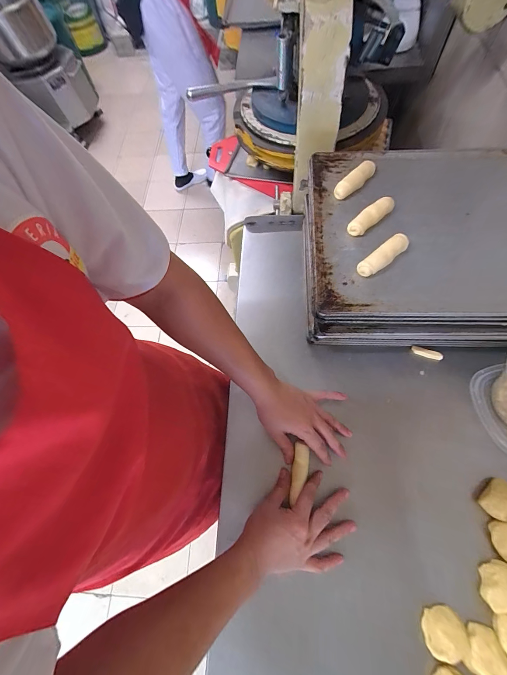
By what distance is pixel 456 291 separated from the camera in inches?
15.39

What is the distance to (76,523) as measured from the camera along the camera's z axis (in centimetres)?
17.9

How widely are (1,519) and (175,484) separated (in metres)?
0.233

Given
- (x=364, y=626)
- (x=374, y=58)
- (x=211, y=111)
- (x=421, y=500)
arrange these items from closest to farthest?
1. (x=364, y=626)
2. (x=421, y=500)
3. (x=374, y=58)
4. (x=211, y=111)

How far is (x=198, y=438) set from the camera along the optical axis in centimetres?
41.5

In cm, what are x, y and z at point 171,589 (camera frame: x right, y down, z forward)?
(-9.5, 29.2, 31.5)

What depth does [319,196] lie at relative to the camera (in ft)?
1.582

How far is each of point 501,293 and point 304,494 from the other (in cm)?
41.3

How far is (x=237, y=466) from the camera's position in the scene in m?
0.497

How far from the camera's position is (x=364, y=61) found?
0.632 metres

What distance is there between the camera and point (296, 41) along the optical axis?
0.583 meters

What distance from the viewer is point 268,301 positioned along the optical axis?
59.1 cm

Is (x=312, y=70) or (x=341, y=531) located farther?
(x=312, y=70)

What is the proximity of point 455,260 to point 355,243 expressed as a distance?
154 millimetres

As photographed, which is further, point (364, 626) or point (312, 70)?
point (312, 70)

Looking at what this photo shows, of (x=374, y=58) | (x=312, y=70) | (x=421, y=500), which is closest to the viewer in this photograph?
(x=421, y=500)

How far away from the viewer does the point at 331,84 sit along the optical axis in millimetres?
507

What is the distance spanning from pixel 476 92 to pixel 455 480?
40.60 inches

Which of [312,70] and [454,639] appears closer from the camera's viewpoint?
[454,639]

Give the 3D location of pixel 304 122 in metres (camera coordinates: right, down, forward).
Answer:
(0.107, -0.449, 0.568)

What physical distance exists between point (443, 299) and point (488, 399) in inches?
10.05

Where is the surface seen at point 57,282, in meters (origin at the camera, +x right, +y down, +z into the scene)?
(-0.125, -0.035, 0.174)

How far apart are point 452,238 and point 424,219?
53 mm
